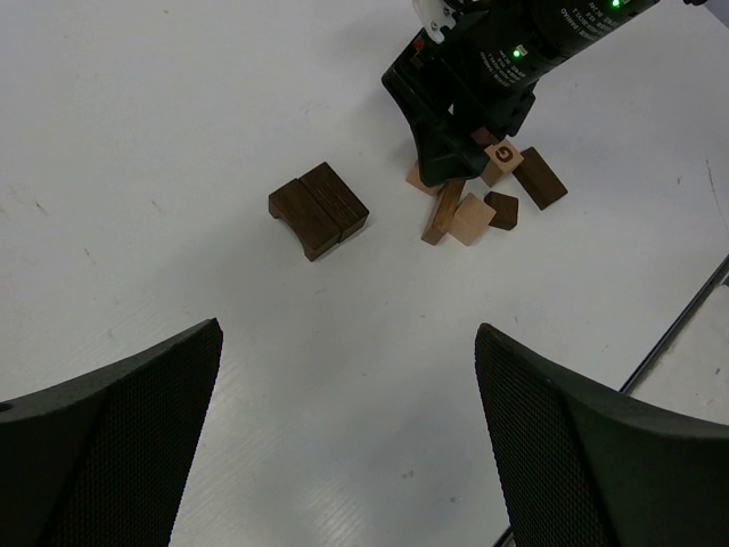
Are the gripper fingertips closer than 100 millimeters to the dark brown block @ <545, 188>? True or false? false
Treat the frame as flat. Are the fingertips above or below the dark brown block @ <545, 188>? below
